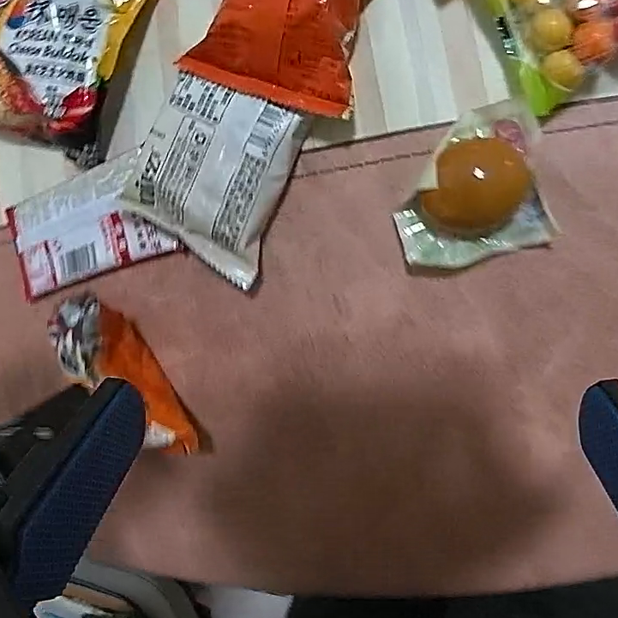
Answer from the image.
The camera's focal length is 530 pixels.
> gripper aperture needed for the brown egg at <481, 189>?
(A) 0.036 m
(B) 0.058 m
(A)
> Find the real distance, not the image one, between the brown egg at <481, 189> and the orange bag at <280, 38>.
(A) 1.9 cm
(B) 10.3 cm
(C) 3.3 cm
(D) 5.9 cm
(B)
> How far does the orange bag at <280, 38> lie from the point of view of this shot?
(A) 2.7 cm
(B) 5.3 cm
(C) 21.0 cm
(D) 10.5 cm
(C)
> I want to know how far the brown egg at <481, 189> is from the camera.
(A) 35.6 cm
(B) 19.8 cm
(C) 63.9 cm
(B)
